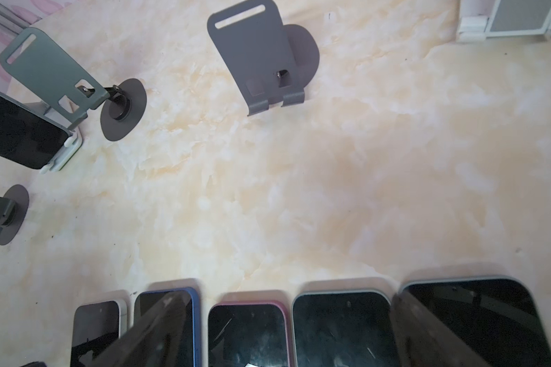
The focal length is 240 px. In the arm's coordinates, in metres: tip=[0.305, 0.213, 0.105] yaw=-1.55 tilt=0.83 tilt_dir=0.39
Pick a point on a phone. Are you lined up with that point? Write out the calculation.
Phone: at (18, 131)
Going straight down, the gripper lands at: (329, 277)
Error right in the image ≈ -0.365 m
Error up in the image ≈ 0.154 m
Image right, in the arm's axes = (cos(yaw), sin(yaw)) = (cos(-1.55), sin(-1.55)) = (0.021, -1.000)
Image up, in the arm's axes = (-sin(yaw), cos(yaw)) = (1.000, 0.021)
Move = error right × image right + error up × image up = -0.365 × (0.021, -1.000) + 0.154 × (1.000, 0.021) = (0.146, 0.368) m
New position = tip + move = (0.305, 0.213) + (0.146, 0.368) = (0.451, 0.581) m
Length of the move = √(0.146² + 0.368²) = 0.396 m
Lined up (within 0.02 m)? 0.396 ≥ 0.02, so no
